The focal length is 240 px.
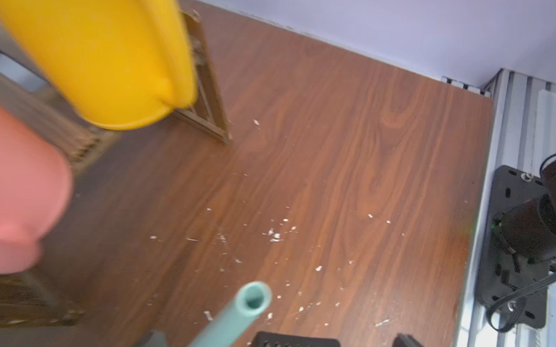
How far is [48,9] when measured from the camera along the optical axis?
0.430ft

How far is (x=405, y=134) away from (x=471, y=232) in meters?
0.168

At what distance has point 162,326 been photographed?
26.8 centimetres

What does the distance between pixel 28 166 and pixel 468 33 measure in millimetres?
613

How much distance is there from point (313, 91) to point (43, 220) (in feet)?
1.417

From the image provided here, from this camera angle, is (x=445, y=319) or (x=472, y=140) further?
(x=472, y=140)

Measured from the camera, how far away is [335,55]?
1.765 ft

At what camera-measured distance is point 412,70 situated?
1.707ft

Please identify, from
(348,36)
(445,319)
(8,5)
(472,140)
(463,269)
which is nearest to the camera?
(8,5)

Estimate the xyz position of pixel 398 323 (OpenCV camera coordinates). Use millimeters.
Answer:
(142, 166, 272)

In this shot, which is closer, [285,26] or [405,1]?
[405,1]

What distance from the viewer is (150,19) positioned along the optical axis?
146 mm

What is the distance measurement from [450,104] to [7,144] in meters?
0.564

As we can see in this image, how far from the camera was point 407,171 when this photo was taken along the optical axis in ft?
1.240

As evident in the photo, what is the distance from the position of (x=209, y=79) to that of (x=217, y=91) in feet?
0.052

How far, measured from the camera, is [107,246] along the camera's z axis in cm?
31.7

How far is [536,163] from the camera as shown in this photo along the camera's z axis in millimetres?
383

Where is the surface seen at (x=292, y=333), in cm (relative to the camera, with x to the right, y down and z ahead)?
(1.7, 17.5, 26.7)

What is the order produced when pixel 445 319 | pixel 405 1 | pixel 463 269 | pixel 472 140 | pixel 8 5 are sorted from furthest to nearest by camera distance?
pixel 405 1 → pixel 472 140 → pixel 463 269 → pixel 445 319 → pixel 8 5

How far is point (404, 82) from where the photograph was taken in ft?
1.577

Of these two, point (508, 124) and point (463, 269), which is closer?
point (463, 269)

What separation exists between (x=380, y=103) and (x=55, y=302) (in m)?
0.543

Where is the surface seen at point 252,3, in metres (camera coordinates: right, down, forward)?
(-0.058, -0.355, 0.586)
